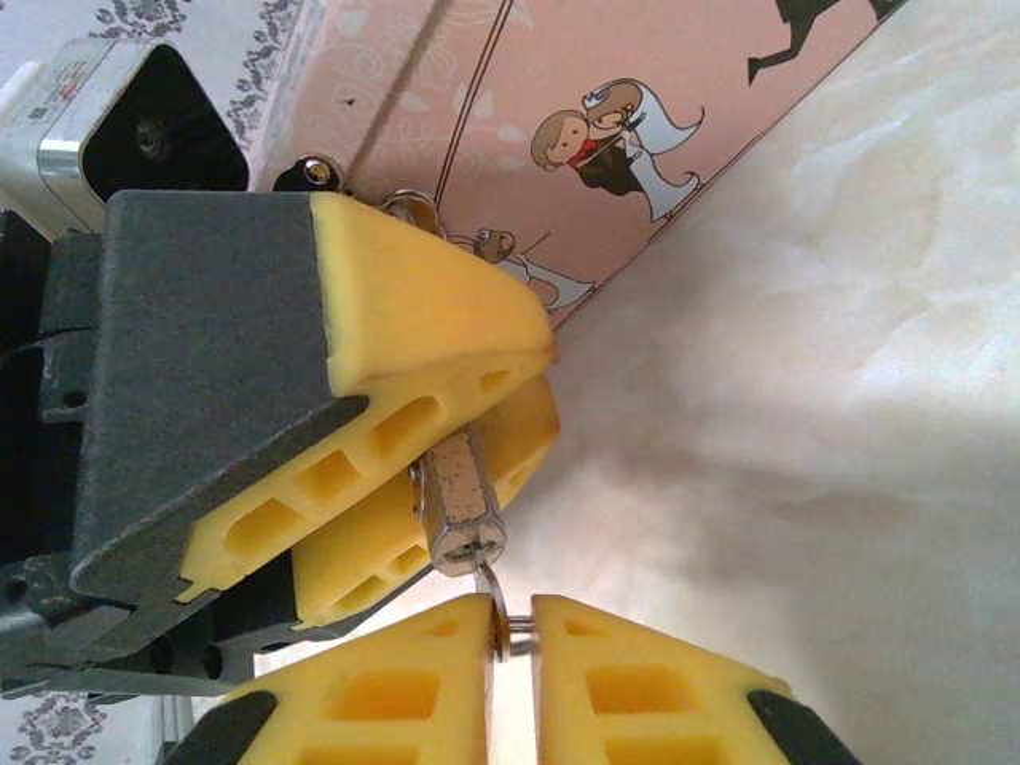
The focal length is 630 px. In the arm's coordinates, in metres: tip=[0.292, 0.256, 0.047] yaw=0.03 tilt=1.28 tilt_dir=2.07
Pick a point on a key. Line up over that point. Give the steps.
Key: pixel (506, 630)
Where the gripper would land: (514, 626)
Gap right in the image ≈ 0.000 m
Gap up in the image ≈ -0.001 m
Image right, in the arm's axes = (cos(yaw), sin(yaw)) = (cos(0.03), sin(0.03)) = (1.000, 0.030)
Image up, in the arm's axes = (-sin(yaw), cos(yaw)) = (-0.030, 1.000)
Move = gap right · image right + gap up · image up = 0.000 · (1.000, 0.030) + (-0.001) · (-0.030, 1.000) = (0.000, -0.001) m
New position = tip + move = (0.292, 0.256) + (0.000, -0.001) = (0.292, 0.255) m
Distance to move = √(0.000² + (-0.001)²) = 0.001 m
Lined up to begin with (within 0.02 m)? 0.001 < 0.02, so yes
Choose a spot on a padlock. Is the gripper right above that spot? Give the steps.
Padlock: pixel (455, 498)
Where the gripper would land: (514, 626)
Gap right in the image ≈ 0.004 m
Gap up in the image ≈ 0.017 m
Image right, in the arm's axes = (cos(yaw), sin(yaw)) = (cos(0.03), sin(0.03)) = (1.000, 0.030)
Image up, in the arm's axes = (-sin(yaw), cos(yaw)) = (-0.030, 1.000)
Move = gap right · image right + gap up · image up = 0.004 · (1.000, 0.030) + 0.017 · (-0.030, 1.000) = (0.003, 0.017) m
New position = tip + move = (0.292, 0.256) + (0.003, 0.017) = (0.295, 0.273) m
Distance to move = √(0.003² + 0.017²) = 0.017 m
Lined up (within 0.02 m)? 0.017 < 0.02, so yes
